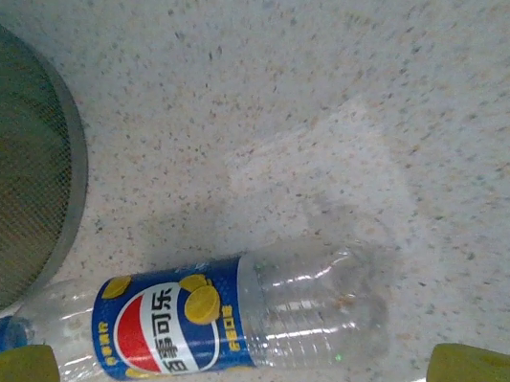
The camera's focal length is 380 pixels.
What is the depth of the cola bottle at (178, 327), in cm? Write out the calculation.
Physical size ≈ 5.0 cm
Endpoints: (174, 269), (182, 373)
Apparent size = √((182 − 174)² + (373 − 269)²) = 104 px
Depth = focal length × physical size / apparent size = 380 × 5.0 / 104 = 18.3 cm
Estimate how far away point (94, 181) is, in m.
0.248
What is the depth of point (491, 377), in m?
0.072
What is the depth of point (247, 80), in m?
0.223
